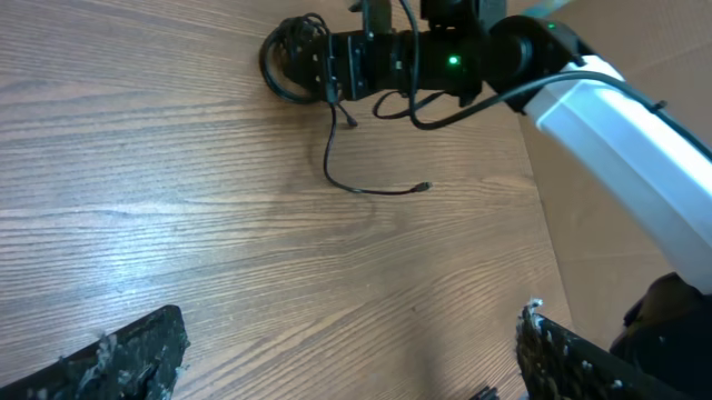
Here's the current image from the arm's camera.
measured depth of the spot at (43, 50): 33.3 cm
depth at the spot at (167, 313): 8.7 cm
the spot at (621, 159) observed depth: 26.0 cm
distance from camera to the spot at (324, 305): 45.9 cm
